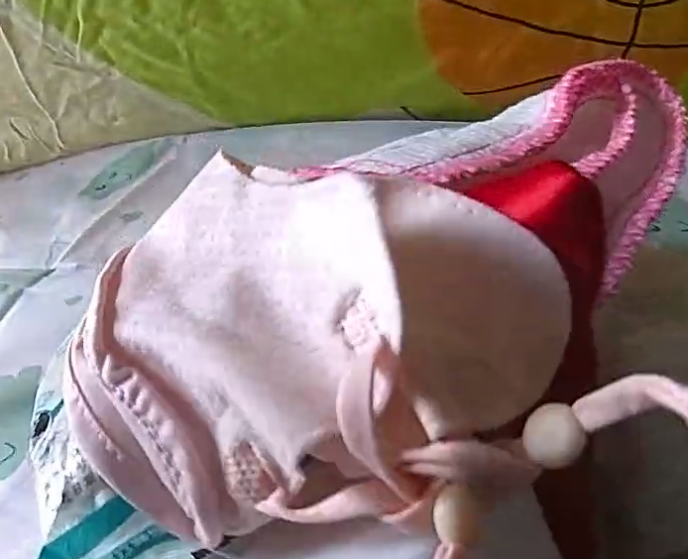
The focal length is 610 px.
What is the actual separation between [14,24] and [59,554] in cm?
35.1

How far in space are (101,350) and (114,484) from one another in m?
0.02

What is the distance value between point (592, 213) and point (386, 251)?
0.04 m

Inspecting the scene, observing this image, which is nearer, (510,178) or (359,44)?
(510,178)

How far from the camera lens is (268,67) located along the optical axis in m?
0.33

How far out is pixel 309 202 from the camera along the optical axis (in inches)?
3.81

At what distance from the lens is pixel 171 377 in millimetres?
87

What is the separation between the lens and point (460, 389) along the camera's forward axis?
0.08 metres

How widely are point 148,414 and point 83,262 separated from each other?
8.49 inches

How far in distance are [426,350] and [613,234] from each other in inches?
3.23

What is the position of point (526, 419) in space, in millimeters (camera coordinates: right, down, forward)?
(26, 19, 82)

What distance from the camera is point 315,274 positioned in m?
0.09

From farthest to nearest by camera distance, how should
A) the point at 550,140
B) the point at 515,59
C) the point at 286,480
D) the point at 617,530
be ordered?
the point at 515,59
the point at 550,140
the point at 617,530
the point at 286,480

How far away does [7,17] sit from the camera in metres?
0.32

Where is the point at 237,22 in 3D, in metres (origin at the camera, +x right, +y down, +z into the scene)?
(-0.052, -0.141, 0.304)

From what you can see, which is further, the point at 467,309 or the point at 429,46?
the point at 429,46

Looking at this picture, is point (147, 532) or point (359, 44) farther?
point (359, 44)

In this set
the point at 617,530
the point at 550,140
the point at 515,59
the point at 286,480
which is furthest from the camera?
the point at 515,59

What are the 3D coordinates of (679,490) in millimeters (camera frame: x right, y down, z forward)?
(77, 42, 117)

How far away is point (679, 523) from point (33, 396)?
208 millimetres

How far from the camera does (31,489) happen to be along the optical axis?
0.532 feet

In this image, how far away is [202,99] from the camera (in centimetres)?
35.3

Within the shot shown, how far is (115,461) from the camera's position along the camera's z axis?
0.283ft
